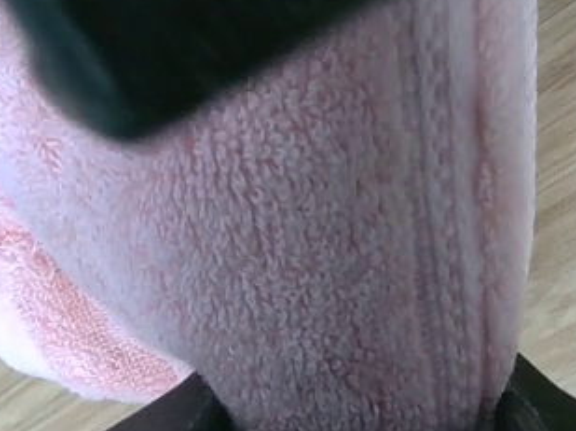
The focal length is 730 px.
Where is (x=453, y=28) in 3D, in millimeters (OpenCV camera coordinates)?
(21, -23, 91)

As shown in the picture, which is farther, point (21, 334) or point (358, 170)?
point (21, 334)

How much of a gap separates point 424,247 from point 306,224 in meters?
0.02

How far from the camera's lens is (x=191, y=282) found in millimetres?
108

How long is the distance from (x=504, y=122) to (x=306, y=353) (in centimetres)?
4.3

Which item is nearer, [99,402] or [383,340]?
[383,340]

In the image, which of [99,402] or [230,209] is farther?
[99,402]

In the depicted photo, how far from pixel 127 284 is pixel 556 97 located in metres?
0.09

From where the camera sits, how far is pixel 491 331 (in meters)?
0.11

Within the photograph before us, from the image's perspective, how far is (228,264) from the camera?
0.336ft

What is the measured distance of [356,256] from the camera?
0.318 feet

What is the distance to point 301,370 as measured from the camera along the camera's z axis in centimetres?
10.4

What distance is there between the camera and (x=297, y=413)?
0.352 feet

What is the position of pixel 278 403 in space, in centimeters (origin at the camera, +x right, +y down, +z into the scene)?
(-0.1, 2.8, 10.8)

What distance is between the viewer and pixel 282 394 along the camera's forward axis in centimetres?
10.7

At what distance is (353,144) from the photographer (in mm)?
92

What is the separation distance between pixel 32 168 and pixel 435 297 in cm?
7.2

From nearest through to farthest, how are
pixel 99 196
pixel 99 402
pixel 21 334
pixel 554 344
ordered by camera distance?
pixel 99 196 < pixel 554 344 < pixel 21 334 < pixel 99 402

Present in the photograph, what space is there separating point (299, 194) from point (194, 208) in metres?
0.02

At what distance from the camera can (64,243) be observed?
0.431ft

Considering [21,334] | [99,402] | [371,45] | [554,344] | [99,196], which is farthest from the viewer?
[99,402]

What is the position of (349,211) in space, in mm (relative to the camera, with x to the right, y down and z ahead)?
(8, 0, 95)
